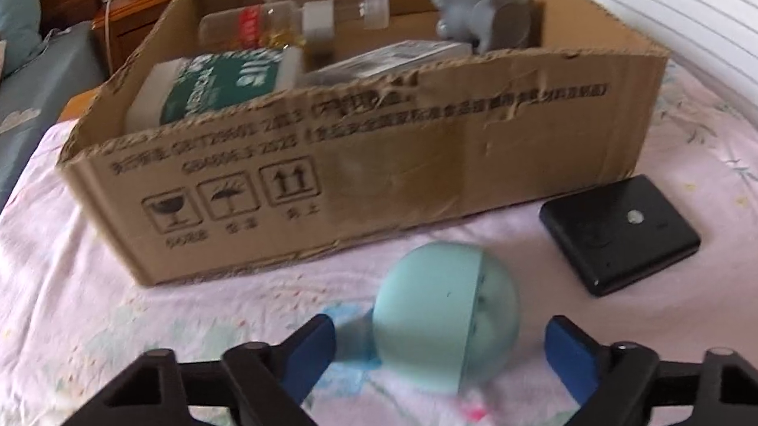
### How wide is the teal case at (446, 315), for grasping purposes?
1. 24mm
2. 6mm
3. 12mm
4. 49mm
4

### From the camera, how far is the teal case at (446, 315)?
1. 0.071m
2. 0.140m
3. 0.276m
2

